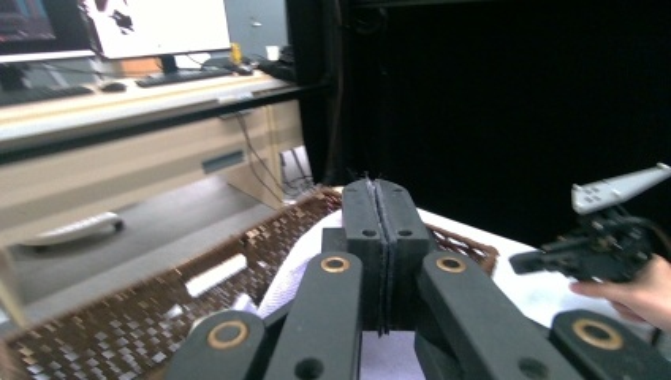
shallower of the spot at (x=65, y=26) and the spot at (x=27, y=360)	spot at (x=27, y=360)
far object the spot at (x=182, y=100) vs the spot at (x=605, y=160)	spot at (x=182, y=100)
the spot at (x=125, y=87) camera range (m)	1.46
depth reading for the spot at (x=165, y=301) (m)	0.38
